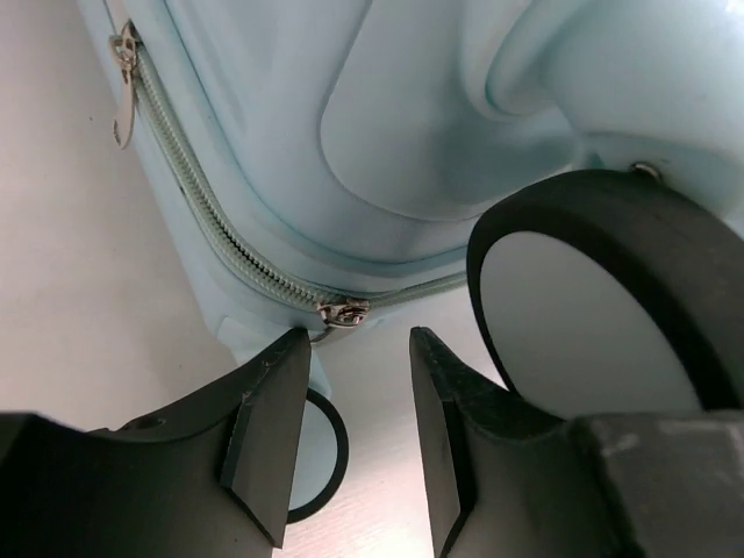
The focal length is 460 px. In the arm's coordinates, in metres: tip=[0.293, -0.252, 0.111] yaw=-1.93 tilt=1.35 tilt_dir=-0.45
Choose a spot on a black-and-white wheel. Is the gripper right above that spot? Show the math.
Black-and-white wheel: at (606, 279)
Going straight down, the gripper lands at: (351, 333)
Gap right in the image ≈ 0.007 m
Gap up in the image ≈ -0.021 m (as if seen from straight overhead; perspective puts the point's pixel above the landing spot)
Image right, in the arm's axes = (cos(yaw), sin(yaw)) = (cos(-1.93), sin(-1.93)) = (-0.352, -0.936)
Image up, in the arm's axes = (-sin(yaw), cos(yaw)) = (0.936, -0.352)
Move = gap right * image right + gap up * image up = 0.007 * (-0.352, -0.936) + (-0.021) * (0.936, -0.352) = (-0.022, 0.001) m
Goal = tip + move = (0.293, -0.252) + (-0.022, 0.001) = (0.271, -0.251) m
Length of the move = sqrt((-0.022)^2 + 0.001^2) = 0.022 m
Lined up (within 0.02 m)? 0.022 >= 0.02, so no
